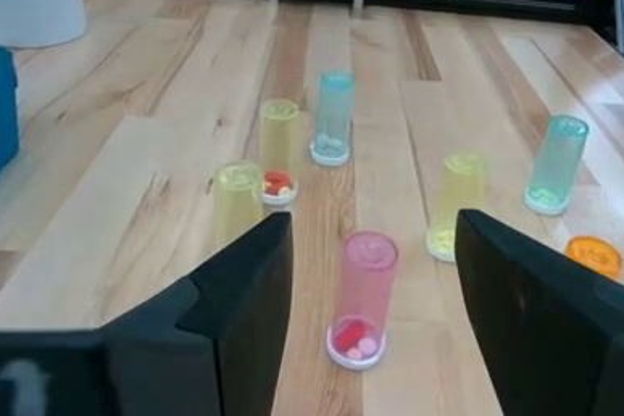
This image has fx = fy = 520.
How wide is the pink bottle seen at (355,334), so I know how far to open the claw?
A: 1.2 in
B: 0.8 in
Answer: B: 0.8 in
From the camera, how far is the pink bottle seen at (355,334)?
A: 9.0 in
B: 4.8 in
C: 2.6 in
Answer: A: 9.0 in
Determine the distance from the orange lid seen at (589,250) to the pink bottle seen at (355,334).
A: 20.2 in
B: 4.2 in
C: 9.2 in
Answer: B: 4.2 in
